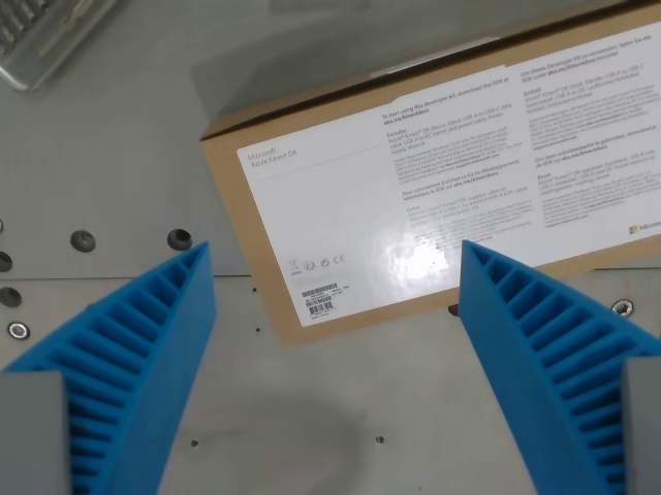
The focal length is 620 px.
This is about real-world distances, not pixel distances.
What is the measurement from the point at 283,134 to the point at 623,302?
29.9 cm

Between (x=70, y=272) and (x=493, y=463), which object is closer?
(x=70, y=272)

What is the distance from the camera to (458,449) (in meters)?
0.545

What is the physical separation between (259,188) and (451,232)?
122 millimetres

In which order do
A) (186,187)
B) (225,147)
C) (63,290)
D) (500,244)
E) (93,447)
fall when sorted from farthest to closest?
(63,290), (186,187), (500,244), (225,147), (93,447)

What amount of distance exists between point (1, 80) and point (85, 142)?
0.205 ft

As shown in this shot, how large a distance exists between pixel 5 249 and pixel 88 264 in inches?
2.32

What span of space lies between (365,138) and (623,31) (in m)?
0.151

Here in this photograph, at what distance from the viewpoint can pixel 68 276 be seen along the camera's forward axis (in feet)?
1.544

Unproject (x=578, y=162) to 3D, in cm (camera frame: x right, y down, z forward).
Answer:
(14.5, -5.4, 37.2)

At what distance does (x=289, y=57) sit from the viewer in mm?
404

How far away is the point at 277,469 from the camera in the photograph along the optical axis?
554 millimetres

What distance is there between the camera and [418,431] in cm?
53.7

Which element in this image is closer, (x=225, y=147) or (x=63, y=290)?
(x=225, y=147)

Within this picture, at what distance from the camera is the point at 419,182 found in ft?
1.232

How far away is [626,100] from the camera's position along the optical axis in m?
0.358

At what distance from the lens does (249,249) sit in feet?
1.289

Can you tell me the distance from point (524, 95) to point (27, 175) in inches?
13.06

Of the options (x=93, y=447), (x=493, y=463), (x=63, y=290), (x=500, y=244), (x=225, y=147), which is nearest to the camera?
(x=93, y=447)

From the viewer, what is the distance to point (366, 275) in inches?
15.82

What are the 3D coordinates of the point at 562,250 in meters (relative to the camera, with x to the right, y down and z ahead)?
(0.144, -0.002, 0.395)

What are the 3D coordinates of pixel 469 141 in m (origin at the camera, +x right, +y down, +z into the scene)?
(0.079, -0.066, 0.366)

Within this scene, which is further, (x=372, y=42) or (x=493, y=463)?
(x=493, y=463)
